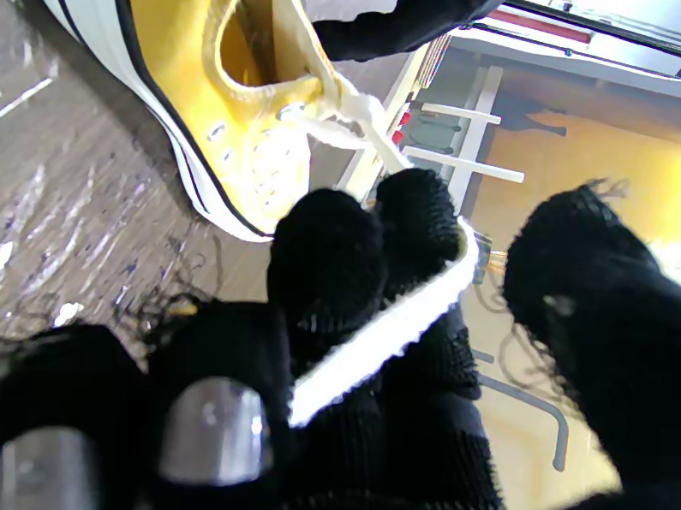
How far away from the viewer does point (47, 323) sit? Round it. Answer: The camera is 7 in from point (47, 323).
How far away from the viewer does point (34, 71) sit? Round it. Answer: The camera is 5 in from point (34, 71).
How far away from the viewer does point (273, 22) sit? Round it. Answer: The camera is 6 in from point (273, 22).
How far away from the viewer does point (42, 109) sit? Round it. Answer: The camera is 5 in from point (42, 109).
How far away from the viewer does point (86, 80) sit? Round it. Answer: The camera is 6 in from point (86, 80).
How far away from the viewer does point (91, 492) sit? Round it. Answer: The camera is 2 in from point (91, 492).
